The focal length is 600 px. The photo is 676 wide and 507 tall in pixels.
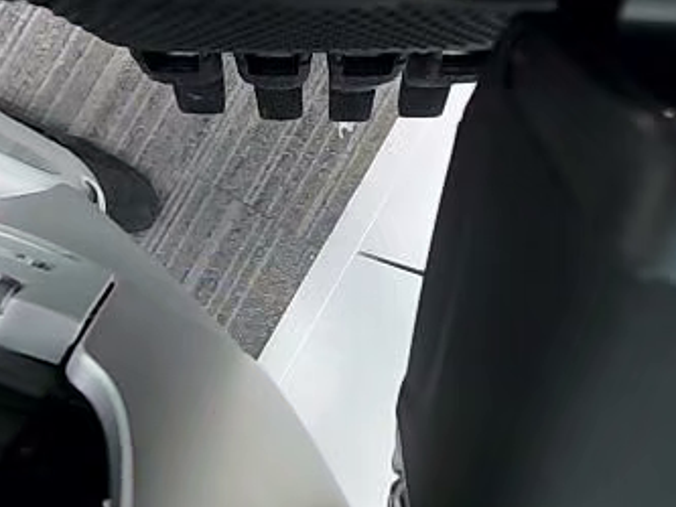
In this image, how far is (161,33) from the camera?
81 mm

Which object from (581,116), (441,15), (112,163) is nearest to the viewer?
(581,116)

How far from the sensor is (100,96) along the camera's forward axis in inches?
22.28

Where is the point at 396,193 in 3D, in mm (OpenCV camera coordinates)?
(53, -54, 545)

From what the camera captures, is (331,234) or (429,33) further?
(331,234)

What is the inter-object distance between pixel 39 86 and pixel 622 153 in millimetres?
606

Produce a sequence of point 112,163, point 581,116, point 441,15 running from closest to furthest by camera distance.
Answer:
point 581,116 → point 441,15 → point 112,163

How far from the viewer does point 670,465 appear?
51 millimetres

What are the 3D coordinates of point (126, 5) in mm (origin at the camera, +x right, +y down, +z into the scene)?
(-25, -29, 69)

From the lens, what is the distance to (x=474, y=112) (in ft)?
0.200

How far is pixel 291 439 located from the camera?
9.0 centimetres

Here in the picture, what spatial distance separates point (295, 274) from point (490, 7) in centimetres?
59.2

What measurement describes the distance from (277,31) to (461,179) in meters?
0.033

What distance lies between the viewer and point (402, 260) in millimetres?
470

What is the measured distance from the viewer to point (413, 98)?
0.126 m

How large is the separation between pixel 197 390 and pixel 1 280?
7.2 centimetres

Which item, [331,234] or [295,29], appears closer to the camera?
[295,29]

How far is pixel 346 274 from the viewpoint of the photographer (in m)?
0.555

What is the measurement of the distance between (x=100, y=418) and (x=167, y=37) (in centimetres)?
6.5

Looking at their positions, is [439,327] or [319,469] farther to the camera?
[319,469]

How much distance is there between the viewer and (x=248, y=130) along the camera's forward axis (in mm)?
614

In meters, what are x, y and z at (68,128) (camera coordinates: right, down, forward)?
(-0.258, -0.119, 0.562)
